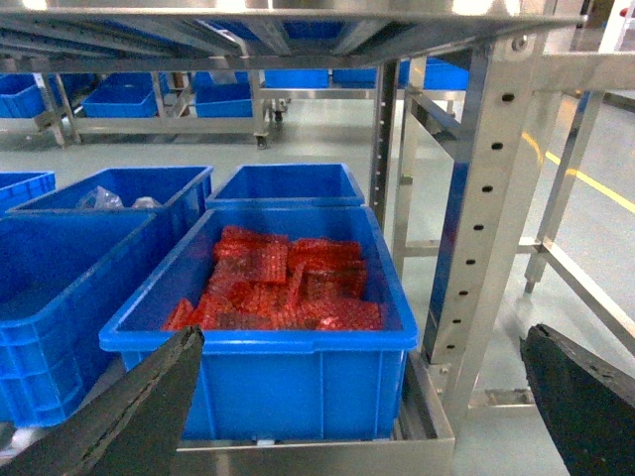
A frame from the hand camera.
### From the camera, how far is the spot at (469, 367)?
approx. 65.1 cm

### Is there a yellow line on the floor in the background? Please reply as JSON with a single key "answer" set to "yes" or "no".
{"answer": "yes"}

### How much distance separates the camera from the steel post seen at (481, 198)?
approx. 44.9 cm

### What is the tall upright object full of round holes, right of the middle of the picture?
A perforated metal post

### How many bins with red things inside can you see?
There is one bin with red things inside.

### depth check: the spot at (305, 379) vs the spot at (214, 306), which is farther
the spot at (214, 306)

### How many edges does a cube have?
A cube has twelve edges.

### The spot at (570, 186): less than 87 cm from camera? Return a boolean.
false

